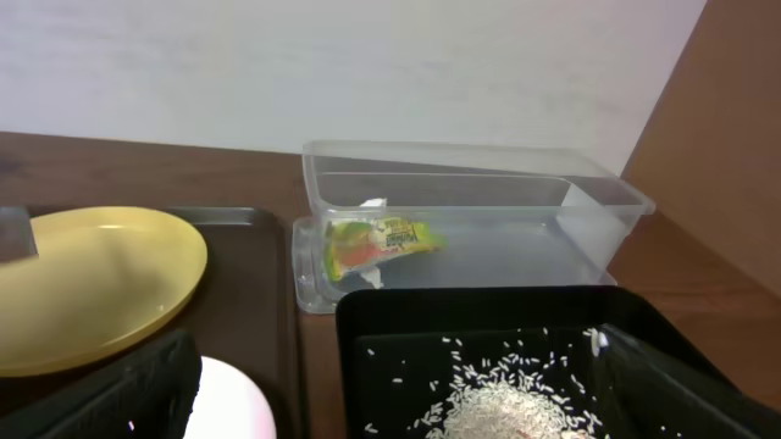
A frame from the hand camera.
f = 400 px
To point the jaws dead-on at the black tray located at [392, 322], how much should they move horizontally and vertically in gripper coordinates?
0.3 centimeters to the right, 13.4 centimeters down

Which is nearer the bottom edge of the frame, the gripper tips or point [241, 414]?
point [241, 414]

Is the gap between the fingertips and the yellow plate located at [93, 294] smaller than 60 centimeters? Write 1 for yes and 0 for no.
1

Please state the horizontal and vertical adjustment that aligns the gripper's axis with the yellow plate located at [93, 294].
23.2 centimeters to the left, 11.2 centimeters down

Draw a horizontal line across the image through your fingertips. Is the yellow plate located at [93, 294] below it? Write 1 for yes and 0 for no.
0

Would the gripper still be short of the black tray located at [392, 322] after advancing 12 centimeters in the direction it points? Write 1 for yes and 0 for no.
1

